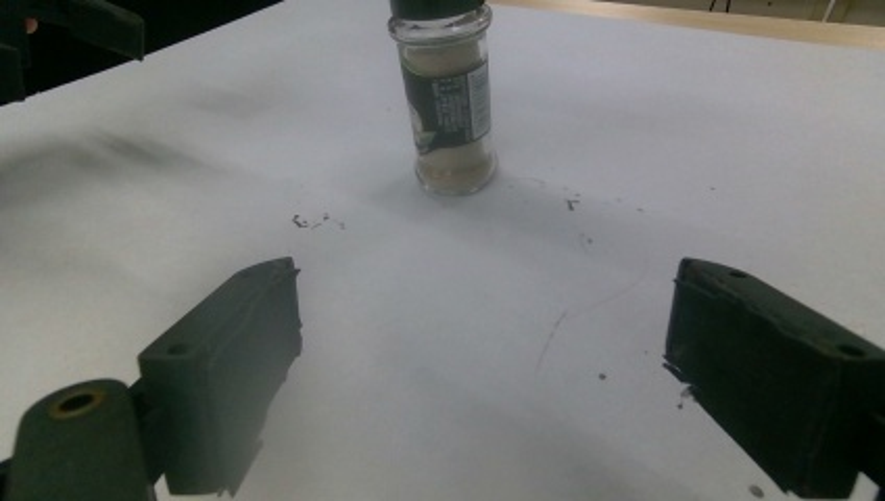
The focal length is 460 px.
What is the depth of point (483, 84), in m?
0.19
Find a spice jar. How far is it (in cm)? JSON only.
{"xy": [437, 28], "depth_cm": 16.9}
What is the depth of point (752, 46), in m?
0.29
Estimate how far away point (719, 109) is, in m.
0.25
